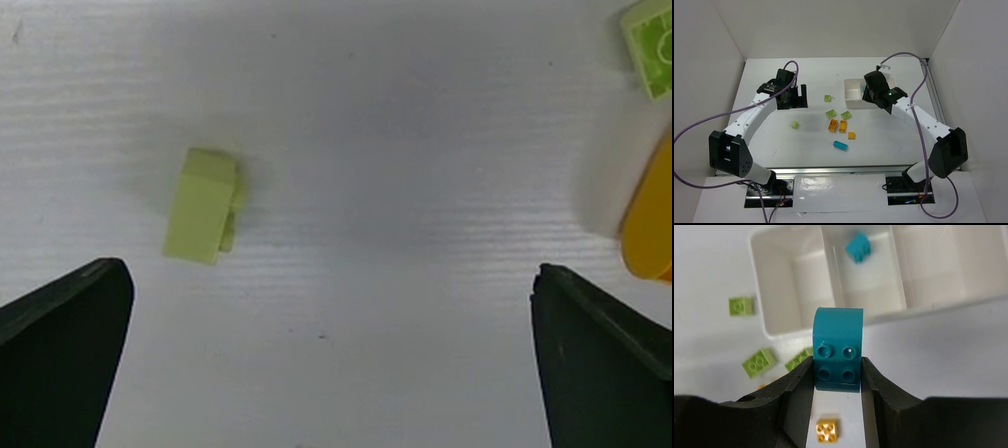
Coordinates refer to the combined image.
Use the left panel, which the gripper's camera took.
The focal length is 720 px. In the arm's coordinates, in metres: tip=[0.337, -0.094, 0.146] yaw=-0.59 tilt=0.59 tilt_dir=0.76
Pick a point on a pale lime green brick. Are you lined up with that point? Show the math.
Pale lime green brick: at (203, 205)
Going straight down, the gripper lands at: (283, 137)
Offset right in the picture ≈ -0.030 m
Offset up in the picture ≈ -0.018 m
Picture right, in the arm's axes = (cos(yaw), sin(yaw)) = (cos(-0.59), sin(-0.59)) = (0.831, -0.556)
Picture up, in the arm's axes = (-sin(yaw), cos(yaw)) = (0.556, 0.831)
Move = offset right · picture right + offset up · picture up = -0.030 · (0.831, -0.556) + (-0.018) · (0.556, 0.831) = (-0.035, 0.002) m
Target = tip + move = (0.337, -0.094) + (-0.035, 0.002) = (0.302, -0.092) m
Length of the move = √((-0.035)² + 0.002²) = 0.035 m
Lined up (within 0.02 m)? 0.035 ≥ 0.02, so no
